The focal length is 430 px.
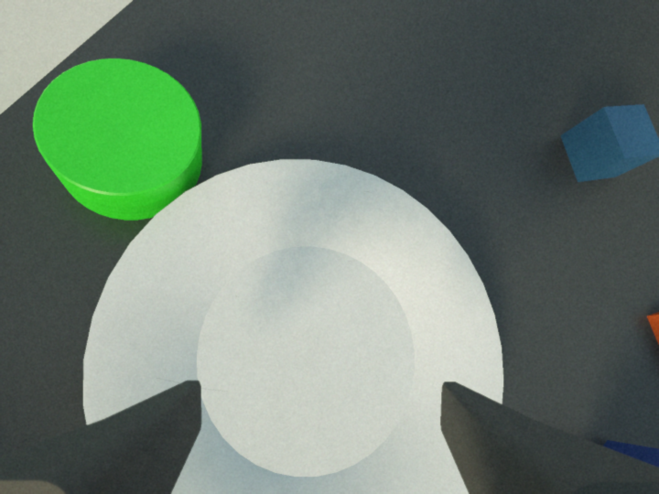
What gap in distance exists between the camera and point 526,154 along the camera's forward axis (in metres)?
0.229

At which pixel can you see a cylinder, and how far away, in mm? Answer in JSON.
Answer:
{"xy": [120, 136], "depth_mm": 146}

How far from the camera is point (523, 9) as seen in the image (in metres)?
0.260

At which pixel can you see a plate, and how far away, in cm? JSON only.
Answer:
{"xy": [298, 332], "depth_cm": 16.7}

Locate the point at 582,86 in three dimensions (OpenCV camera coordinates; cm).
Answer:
(15.0, -9.5, 25.6)

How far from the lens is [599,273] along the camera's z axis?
22.1cm

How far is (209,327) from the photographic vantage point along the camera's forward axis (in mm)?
159

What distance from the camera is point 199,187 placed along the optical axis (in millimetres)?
160

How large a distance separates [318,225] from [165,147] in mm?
64

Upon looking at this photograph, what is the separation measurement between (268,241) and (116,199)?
5.6 cm

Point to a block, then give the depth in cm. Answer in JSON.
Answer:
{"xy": [611, 143], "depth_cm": 21.2}

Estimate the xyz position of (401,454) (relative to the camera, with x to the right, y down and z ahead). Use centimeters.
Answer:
(2.7, 7.8, 16.2)

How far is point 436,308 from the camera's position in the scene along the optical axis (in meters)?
0.179

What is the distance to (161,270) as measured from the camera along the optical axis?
151 mm

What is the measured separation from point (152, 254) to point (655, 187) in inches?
10.72

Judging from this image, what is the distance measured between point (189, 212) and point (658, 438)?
0.773ft

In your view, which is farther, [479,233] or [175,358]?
[479,233]

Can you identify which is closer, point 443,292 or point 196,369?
point 196,369

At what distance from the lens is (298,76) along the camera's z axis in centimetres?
20.3

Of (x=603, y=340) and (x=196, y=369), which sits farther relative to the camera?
(x=603, y=340)
